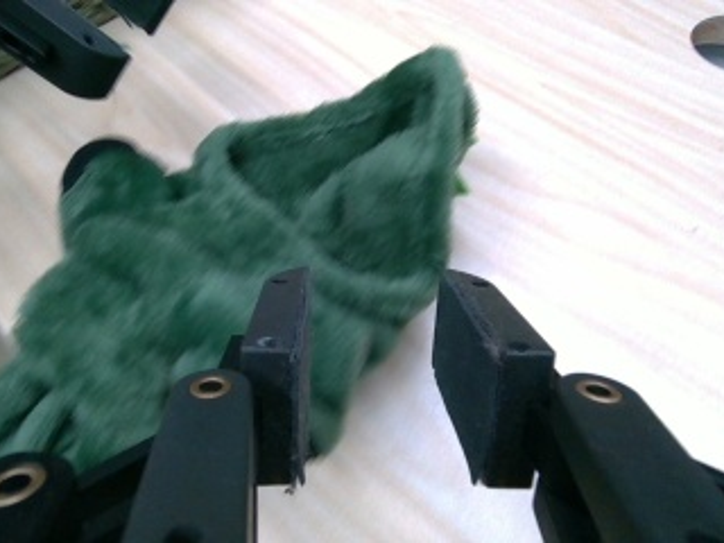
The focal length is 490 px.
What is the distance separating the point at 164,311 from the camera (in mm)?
156

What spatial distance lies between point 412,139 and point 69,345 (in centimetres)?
13.4

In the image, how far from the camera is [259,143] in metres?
0.20

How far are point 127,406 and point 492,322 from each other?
0.12 meters

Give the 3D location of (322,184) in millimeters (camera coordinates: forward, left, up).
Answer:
(196, 16, 35)

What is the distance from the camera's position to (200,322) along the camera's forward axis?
0.15 meters

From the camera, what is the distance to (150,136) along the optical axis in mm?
255

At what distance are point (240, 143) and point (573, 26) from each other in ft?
0.69

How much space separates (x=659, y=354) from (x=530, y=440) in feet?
0.50

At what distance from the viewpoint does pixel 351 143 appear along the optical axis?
8.07 inches

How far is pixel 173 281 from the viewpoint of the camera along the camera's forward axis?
160 mm

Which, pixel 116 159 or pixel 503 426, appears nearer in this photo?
pixel 503 426

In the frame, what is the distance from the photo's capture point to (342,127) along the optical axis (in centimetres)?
20.5

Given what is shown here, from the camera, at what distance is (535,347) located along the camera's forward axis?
0.07 m

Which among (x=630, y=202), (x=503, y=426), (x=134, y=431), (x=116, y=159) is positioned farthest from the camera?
(x=630, y=202)

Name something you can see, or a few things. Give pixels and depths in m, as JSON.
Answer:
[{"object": "cloth", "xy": [218, 250], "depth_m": 0.169}]

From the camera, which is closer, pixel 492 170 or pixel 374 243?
pixel 374 243

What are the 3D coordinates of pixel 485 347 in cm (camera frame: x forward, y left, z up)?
(7.5, -1.8, -1.1)
